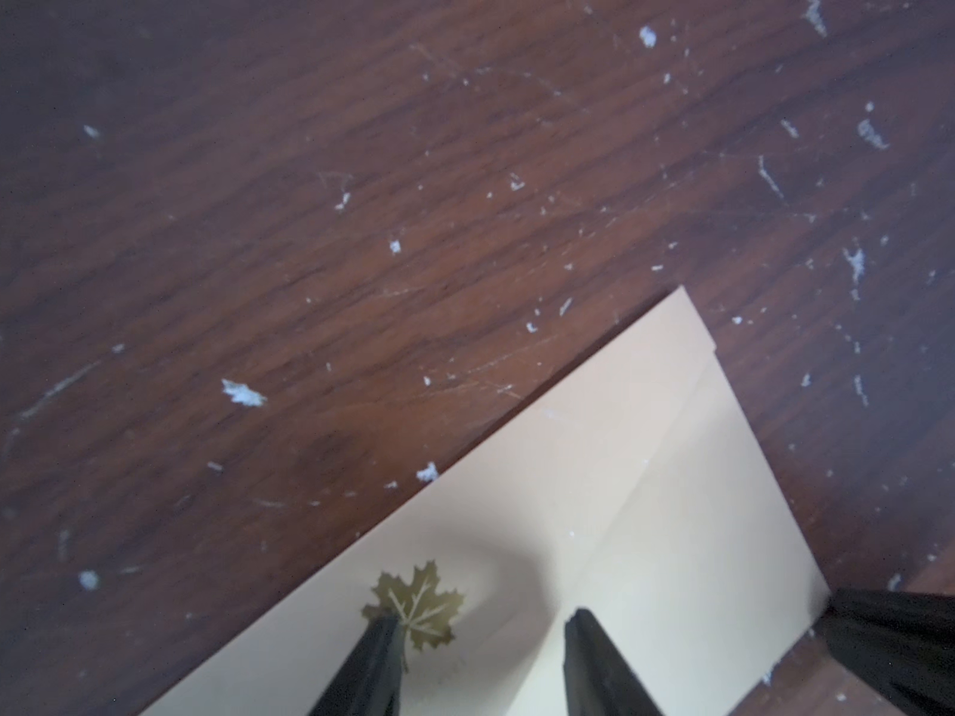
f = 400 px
The camera is separated from the envelope by 4 in.
To bring the tool in line with the envelope, nudge it right.
